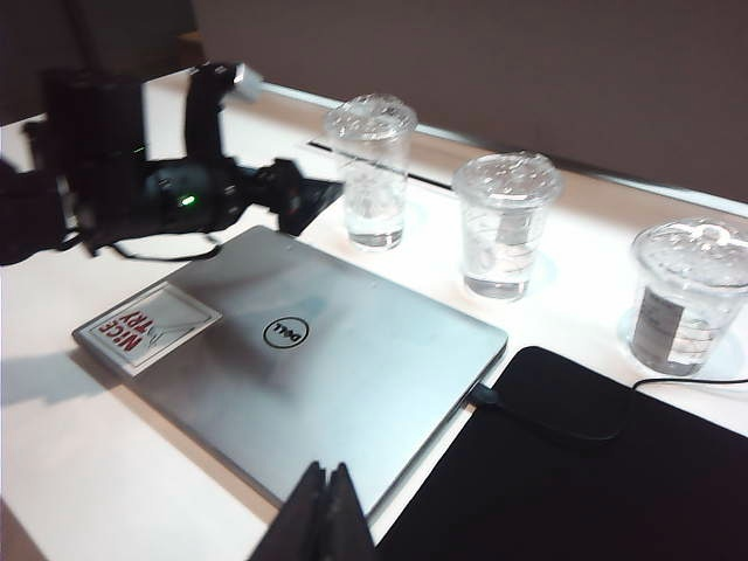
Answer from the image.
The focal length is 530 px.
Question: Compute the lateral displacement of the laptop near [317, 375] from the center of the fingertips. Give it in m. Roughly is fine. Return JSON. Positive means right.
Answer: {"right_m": -0.05}

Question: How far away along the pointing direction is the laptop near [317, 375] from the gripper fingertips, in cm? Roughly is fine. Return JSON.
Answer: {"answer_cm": 26}

